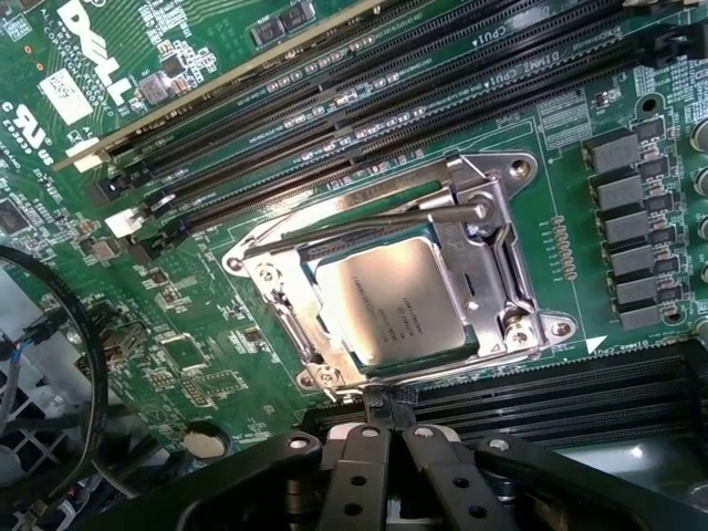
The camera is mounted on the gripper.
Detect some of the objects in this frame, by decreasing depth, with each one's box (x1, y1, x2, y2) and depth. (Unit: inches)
black cable: [6, 404, 134, 433]; 9.4 in
black cable: [0, 246, 108, 518]; 5.9 in
green computer motherboard: [0, 0, 708, 450]; 5.4 in
silver CPU processor: [222, 153, 576, 396]; 5.2 in
black memory slot: [148, 0, 622, 177]; 5.0 in
metal CPU socket bracket: [222, 152, 576, 394]; 4.8 in
black memory slot: [180, 45, 638, 233]; 4.1 in
black memory slot: [139, 0, 518, 160]; 4.0 in
black memory slot: [160, 0, 624, 206]; 3.9 in

